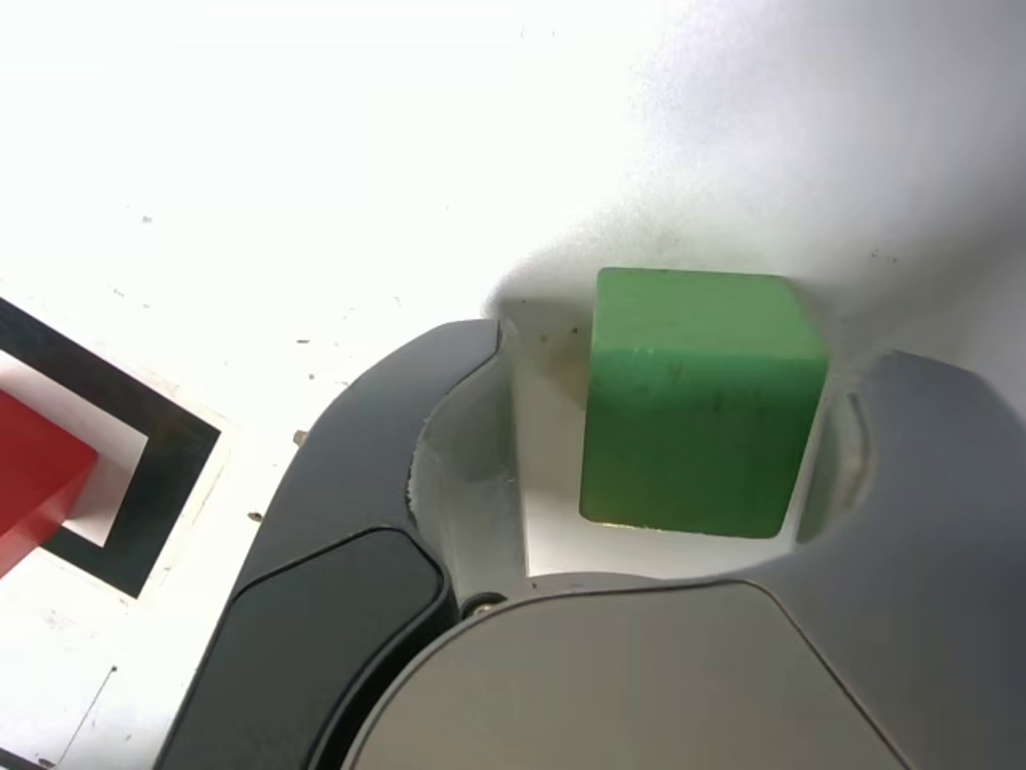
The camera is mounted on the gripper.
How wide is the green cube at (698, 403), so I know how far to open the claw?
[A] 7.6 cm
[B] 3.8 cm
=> B
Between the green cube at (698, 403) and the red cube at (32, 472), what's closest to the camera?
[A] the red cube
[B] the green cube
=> B
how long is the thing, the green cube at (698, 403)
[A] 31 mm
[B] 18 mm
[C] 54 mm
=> C
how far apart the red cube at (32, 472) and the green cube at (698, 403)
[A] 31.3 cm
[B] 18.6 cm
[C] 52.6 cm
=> B
